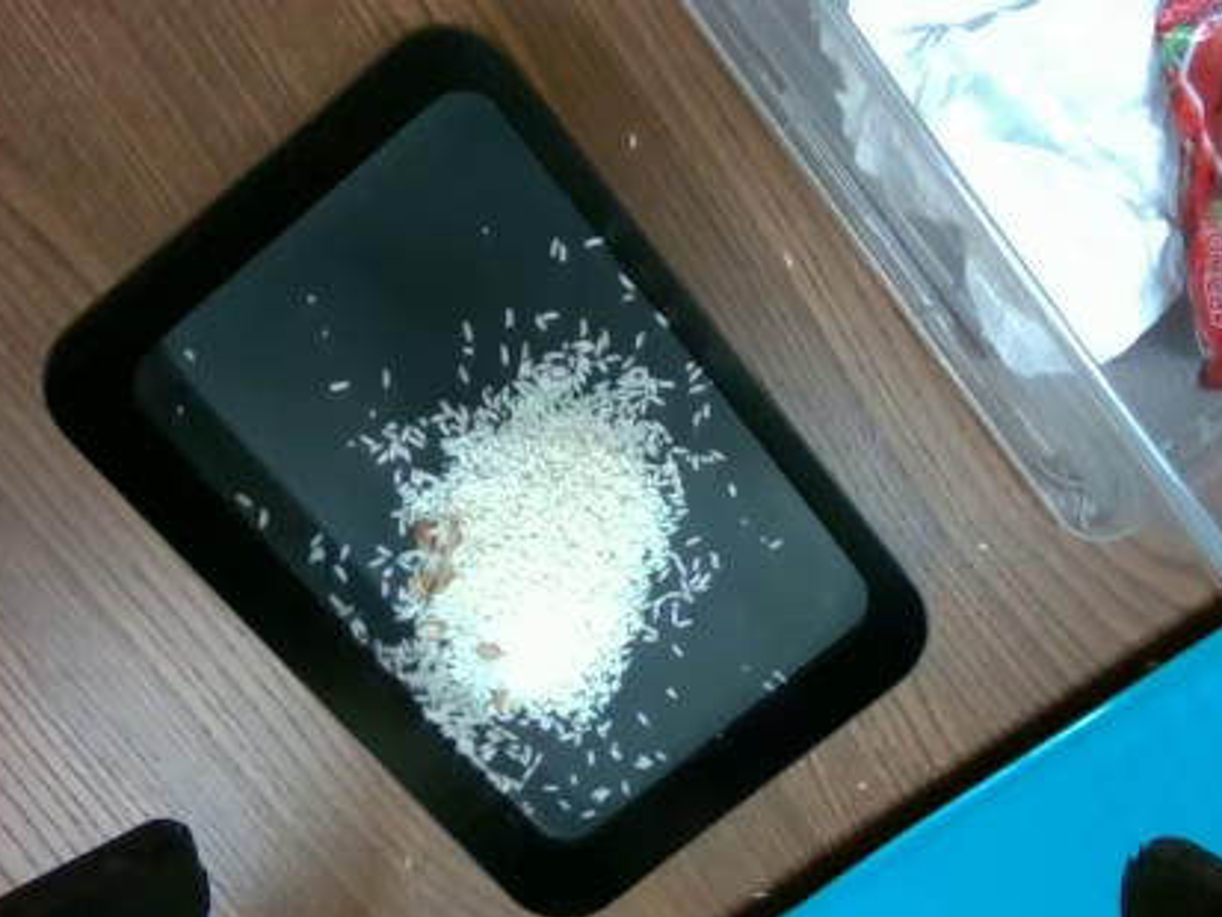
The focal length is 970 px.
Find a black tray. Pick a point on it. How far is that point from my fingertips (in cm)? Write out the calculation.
Where the fingertips would meet: at (659, 876), depth ≈ 9.5 cm
Black tray: at (365, 252), depth ≈ 34.0 cm
Ahead = object depth - fingertip depth = 34.0 - 9.5 = 24.5 cm
Right of the fingertips ≈ -10.7 cm
Down from the fingertips ≈ -13.4 cm
Distance = √(ahead² + right² + down²) = √(24.5² + (-10.7)² + (-13.4)²) = 29.9 cm
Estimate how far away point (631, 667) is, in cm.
38.0
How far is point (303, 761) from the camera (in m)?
0.38
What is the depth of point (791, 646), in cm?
38.4
